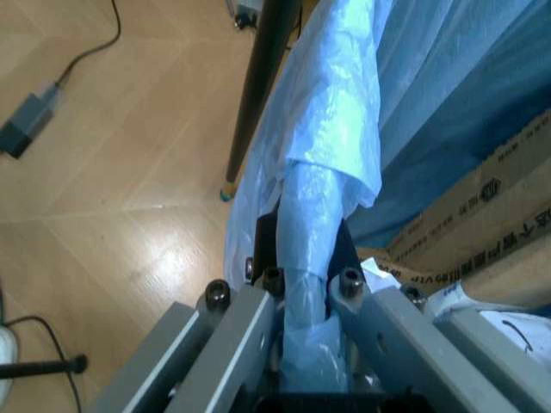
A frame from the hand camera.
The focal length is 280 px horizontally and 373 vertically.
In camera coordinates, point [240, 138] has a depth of 57.0 centimetres.
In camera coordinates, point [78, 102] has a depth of 77.2 centimetres.
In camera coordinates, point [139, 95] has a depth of 81.3 centimetres.
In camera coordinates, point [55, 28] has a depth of 79.2 centimetres.
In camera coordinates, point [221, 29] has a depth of 90.5 centimetres.
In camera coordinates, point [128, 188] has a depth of 76.4 centimetres.
